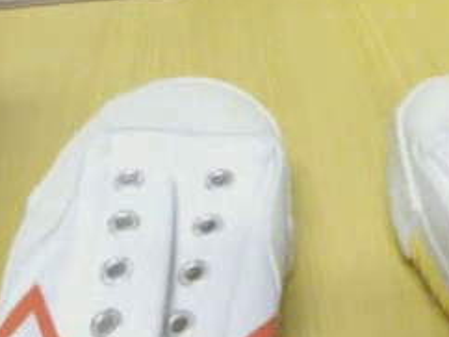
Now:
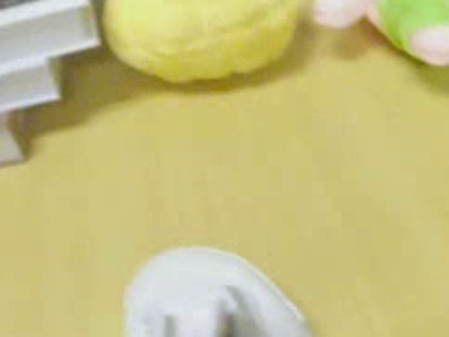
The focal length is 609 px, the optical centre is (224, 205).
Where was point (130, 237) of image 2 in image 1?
[348, 80]
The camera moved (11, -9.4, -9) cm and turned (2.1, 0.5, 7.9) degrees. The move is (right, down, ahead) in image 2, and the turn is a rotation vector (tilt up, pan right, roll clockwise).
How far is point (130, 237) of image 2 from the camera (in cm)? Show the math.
Match in image 1: (348, 80)
Lens distortion: too large to triangulate
Depth by eye ≈ 39.0 cm
